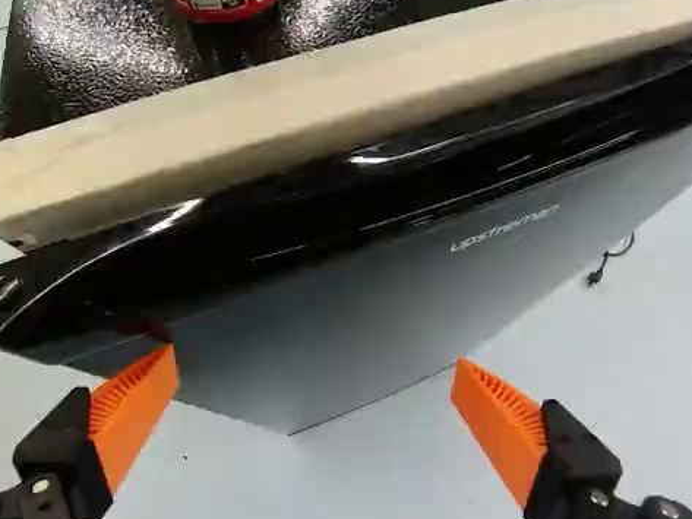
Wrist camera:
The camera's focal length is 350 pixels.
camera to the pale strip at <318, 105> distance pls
~0.164 meters

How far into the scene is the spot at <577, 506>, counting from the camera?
~0.106 meters

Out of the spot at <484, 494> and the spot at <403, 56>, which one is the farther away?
the spot at <484, 494>

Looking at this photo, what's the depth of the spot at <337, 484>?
~0.754 meters

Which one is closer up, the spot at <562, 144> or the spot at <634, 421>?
the spot at <562, 144>

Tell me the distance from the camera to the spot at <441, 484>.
~0.769 meters

